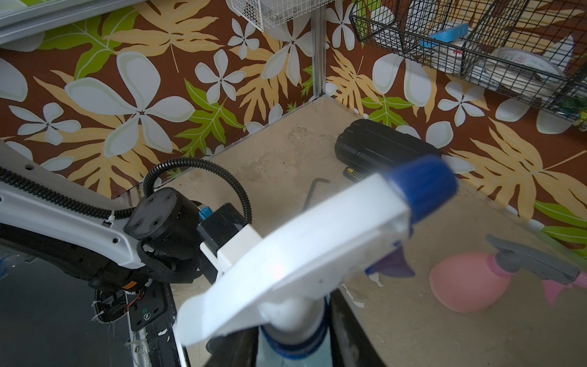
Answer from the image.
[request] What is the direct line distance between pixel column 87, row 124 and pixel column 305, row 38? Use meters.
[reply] Straight line: 0.667 m.
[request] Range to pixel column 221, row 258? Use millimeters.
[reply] Estimated at 145 mm.
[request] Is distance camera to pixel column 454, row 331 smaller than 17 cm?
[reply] no
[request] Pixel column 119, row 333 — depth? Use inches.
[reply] 16.8 in or so.
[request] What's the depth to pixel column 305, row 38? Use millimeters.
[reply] Somewhere near 705 mm.
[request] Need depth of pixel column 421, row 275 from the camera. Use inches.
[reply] I'd estimate 16.6 in.
